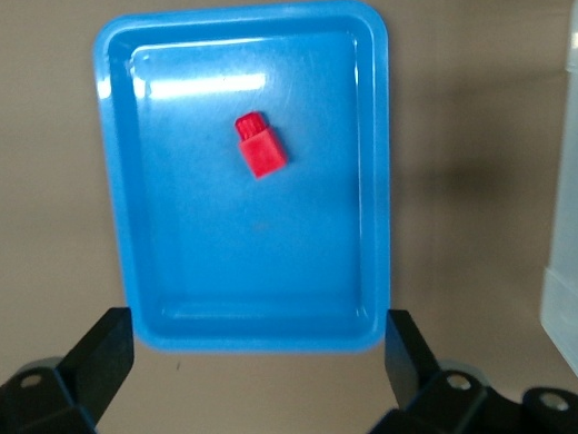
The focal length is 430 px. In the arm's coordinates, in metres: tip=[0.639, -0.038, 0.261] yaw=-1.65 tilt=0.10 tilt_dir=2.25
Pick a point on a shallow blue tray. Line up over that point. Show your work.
Shallow blue tray: at (239, 262)
Where the gripper would land: (296, 191)
Offset right in the image ~ -0.060 m
Offset up in the image ~ -0.076 m
Image right, in the arm's axes = (cos(yaw), sin(yaw)) = (cos(-1.65), sin(-1.65)) = (-0.079, -0.997)
Image up, in the arm's axes = (-sin(yaw), cos(yaw)) = (0.997, -0.079)
Move = offset right * image right + offset up * image up = -0.060 * (-0.079, -0.997) + (-0.076) * (0.997, -0.079) = (-0.071, 0.066) m
Goal = tip + move = (0.639, -0.038) + (-0.071, 0.066) = (0.568, 0.028) m
Length of the move = sqrt((-0.071)**2 + 0.066**2) = 0.097 m
Lined up before moving (within 0.02 m)? 0.097 >= 0.02, so no
